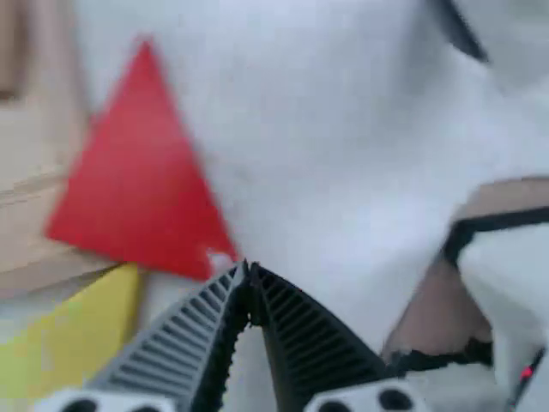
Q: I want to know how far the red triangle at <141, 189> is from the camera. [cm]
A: 14.3 cm
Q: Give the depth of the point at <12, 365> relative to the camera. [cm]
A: 14.4 cm
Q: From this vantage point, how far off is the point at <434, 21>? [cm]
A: 13.7 cm
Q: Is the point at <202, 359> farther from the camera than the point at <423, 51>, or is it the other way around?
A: the point at <423, 51>
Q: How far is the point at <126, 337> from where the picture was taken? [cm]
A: 14.2 cm
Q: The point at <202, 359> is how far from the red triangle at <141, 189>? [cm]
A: 7.7 cm
